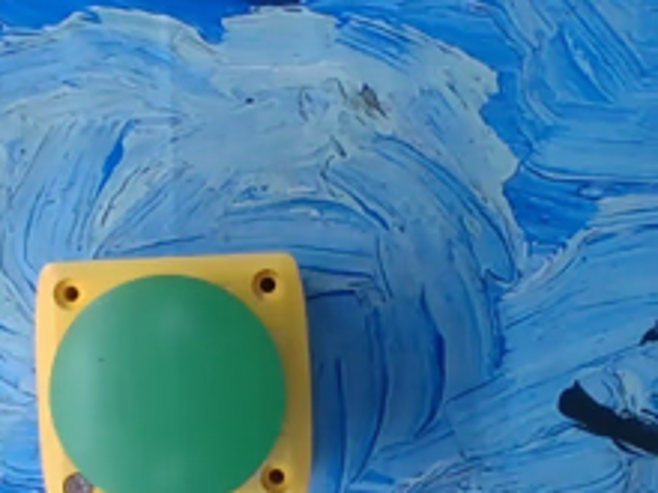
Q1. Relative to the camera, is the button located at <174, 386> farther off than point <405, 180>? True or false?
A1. false

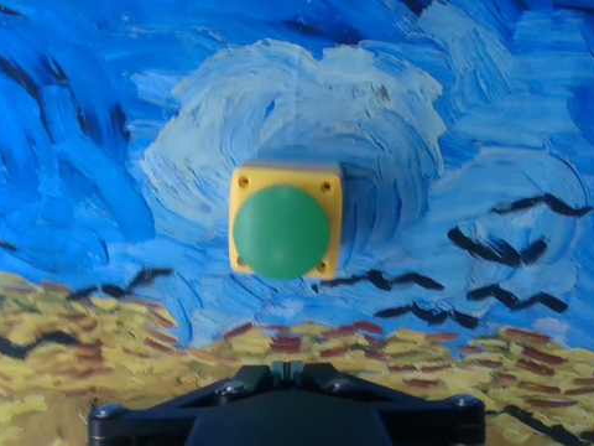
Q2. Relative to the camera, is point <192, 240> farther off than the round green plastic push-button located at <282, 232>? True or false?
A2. true

